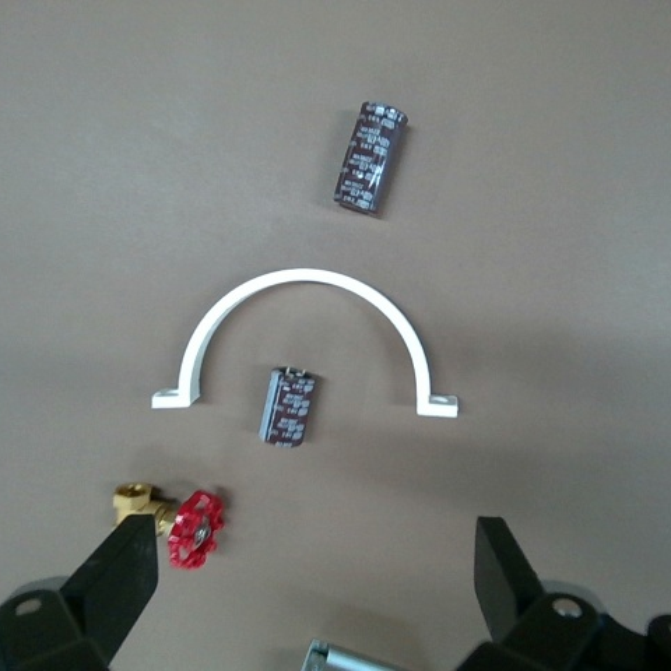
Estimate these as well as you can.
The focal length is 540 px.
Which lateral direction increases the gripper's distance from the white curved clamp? left
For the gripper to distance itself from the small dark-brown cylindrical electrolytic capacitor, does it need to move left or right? left
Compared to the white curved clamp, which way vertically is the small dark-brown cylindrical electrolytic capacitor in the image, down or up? up
